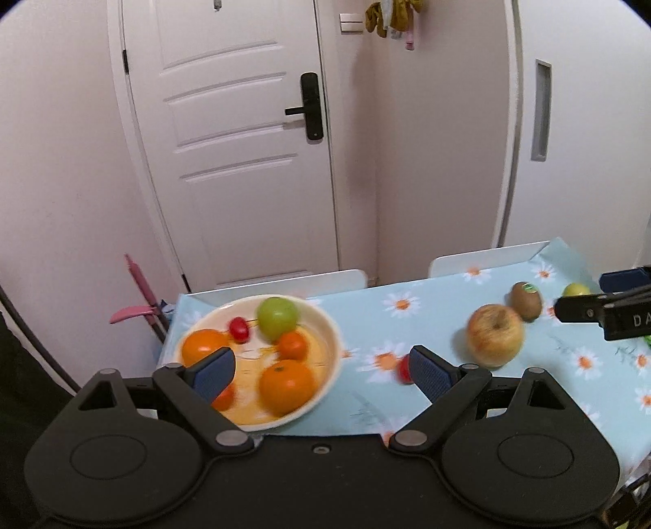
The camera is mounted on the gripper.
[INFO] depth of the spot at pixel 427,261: 88.0 cm
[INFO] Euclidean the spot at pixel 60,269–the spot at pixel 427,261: 106.0 cm
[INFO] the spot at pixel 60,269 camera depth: 58.7 cm
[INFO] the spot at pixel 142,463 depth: 4.6 cm
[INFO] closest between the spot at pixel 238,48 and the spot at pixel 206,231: the spot at pixel 238,48
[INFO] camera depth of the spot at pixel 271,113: 102.2 cm
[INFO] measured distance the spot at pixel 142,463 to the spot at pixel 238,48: 123.8 cm
